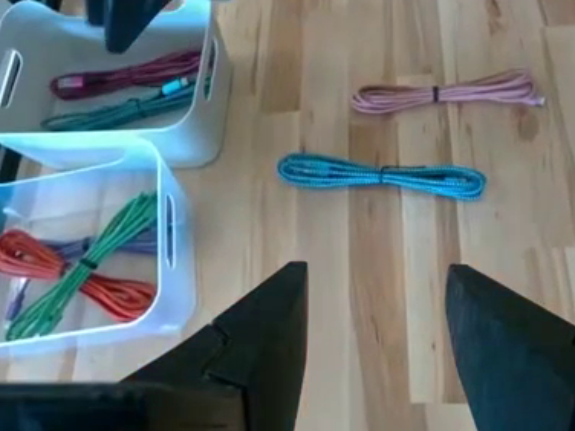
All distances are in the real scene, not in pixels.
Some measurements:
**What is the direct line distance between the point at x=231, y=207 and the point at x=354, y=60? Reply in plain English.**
Approximately 0.18 m.

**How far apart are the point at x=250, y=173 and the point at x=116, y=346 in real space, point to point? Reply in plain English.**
roughly 0.18 m

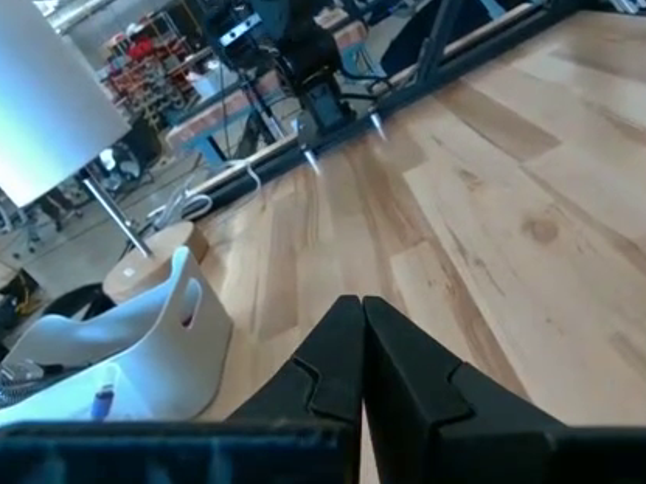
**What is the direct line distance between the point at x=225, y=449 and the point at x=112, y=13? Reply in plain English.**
Approximately 5.65 m.

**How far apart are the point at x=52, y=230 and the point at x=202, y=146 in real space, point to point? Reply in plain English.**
roughly 4.17 m

